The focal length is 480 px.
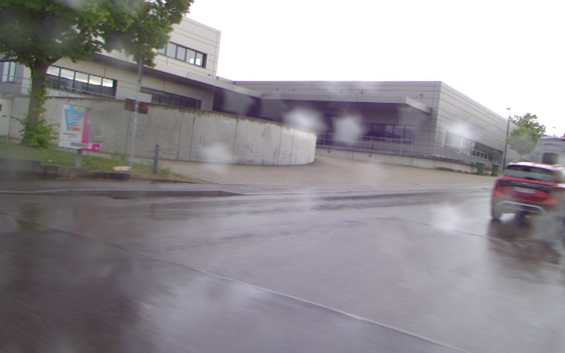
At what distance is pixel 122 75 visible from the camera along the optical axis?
37040 mm

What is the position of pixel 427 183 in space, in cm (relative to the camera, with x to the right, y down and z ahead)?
(755, 36, 2403)

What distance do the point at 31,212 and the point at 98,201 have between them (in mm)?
1687

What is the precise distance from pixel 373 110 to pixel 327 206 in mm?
32476

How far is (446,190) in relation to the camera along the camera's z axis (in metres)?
20.9

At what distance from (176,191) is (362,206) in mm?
4607

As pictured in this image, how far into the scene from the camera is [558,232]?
11.0 metres

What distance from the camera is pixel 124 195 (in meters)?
10.8

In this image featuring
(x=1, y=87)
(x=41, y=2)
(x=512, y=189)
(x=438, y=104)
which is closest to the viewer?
(x=512, y=189)

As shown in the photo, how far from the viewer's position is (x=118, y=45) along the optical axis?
1632 cm

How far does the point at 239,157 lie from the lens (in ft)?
75.3

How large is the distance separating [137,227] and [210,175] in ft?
30.4

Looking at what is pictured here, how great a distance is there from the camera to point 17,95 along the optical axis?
32.5 m

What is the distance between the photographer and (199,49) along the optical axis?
42.2 m

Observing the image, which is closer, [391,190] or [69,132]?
[69,132]

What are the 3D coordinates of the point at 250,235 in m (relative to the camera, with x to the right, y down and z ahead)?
(-0.50, 0.92, 7.79)

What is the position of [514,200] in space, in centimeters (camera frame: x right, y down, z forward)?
(573, 58, 1131)

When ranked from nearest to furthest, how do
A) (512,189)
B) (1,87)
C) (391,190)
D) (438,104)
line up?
(512,189)
(391,190)
(1,87)
(438,104)

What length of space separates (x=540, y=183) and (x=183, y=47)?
1381 inches

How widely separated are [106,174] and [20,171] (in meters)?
1.79

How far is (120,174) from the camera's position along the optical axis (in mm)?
12463

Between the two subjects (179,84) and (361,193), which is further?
(179,84)

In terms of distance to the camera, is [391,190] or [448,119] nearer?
[391,190]
